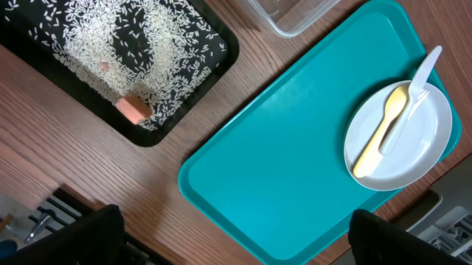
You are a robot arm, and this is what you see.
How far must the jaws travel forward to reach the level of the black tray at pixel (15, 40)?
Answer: 22.6 cm
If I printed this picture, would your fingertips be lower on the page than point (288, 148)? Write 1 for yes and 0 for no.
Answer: 1
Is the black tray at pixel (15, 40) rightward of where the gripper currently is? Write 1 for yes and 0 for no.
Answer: 0
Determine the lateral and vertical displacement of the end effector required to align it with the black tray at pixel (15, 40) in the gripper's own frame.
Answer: left by 25.9 cm, up by 4.7 cm
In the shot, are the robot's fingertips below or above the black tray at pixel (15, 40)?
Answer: below
